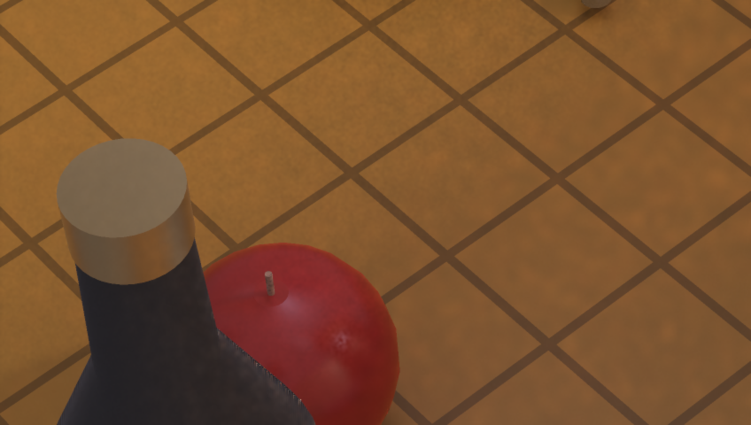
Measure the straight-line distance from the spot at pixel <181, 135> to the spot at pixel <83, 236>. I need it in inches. 16.7 inches.
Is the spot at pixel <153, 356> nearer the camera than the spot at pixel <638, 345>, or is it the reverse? The spot at pixel <153, 356>.
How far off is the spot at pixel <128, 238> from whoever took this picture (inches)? 22.0 inches.
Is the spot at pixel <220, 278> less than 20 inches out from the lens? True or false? False.
